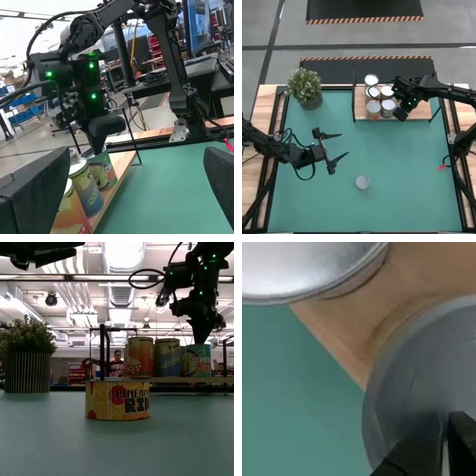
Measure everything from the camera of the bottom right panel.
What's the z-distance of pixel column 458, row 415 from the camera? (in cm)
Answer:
about 9.9 cm
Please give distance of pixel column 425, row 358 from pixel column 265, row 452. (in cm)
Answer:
about 15.1 cm
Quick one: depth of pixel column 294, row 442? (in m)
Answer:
about 0.236 m
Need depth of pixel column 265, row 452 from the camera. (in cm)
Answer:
about 23.7 cm
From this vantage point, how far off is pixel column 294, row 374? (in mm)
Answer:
about 230 mm
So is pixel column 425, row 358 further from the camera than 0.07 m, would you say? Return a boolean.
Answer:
true
